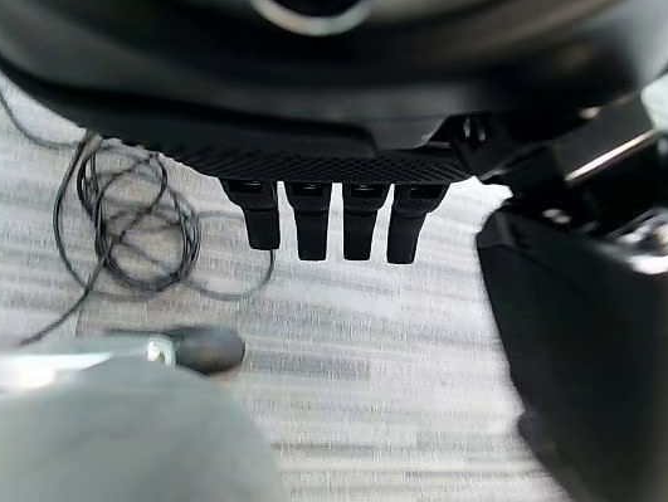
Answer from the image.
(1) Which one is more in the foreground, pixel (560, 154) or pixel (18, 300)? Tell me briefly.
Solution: Of the two, pixel (560, 154) and pixel (18, 300), the one nearest the camera is pixel (560, 154).
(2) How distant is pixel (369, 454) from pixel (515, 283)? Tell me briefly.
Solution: From pixel (515, 283) to pixel (369, 454) it is 67.8 centimetres.
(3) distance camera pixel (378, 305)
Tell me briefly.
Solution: In this image, the depth of pixel (378, 305) is roughly 68.5 centimetres.
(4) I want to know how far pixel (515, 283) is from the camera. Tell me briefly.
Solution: Looking through the camera, pixel (515, 283) is about 6.9 centimetres away.
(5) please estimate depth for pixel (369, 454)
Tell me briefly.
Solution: Along the camera's viewing axis, pixel (369, 454) is 65.2 centimetres out.
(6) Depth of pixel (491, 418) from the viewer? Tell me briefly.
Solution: Pixel (491, 418) has a depth from the camera of 73.5 centimetres.
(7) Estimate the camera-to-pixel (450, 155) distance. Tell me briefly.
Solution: Pixel (450, 155) lies at roughly 8.4 centimetres from the camera.
